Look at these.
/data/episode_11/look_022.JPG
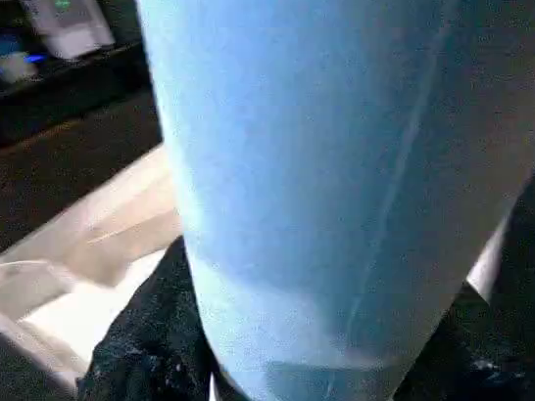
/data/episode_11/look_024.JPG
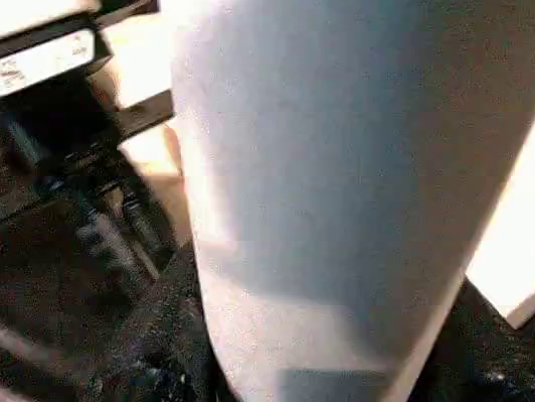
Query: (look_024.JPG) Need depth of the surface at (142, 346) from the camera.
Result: I'd say 6.8 cm.
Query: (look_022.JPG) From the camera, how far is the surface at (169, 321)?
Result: The camera is 6.9 cm from the surface at (169, 321).
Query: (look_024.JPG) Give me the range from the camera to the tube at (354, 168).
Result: I'd say 4.3 cm.
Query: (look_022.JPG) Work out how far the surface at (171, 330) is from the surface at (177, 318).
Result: That's roughly 0.3 cm.
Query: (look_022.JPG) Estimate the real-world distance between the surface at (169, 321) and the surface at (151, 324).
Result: Approximately 0.3 cm.
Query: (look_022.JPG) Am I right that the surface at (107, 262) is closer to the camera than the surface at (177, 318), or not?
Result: no
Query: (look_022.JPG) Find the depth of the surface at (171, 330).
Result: The surface at (171, 330) sits about 6.8 cm away.
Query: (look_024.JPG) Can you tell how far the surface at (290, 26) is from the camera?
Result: It's 3.7 cm away.
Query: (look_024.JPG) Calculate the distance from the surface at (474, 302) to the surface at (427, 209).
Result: Roughly 4.2 cm in a straight line.
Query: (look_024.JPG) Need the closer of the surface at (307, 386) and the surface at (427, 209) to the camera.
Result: It's the surface at (427, 209).
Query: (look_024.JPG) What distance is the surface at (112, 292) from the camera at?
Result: Its depth is about 20.7 cm.
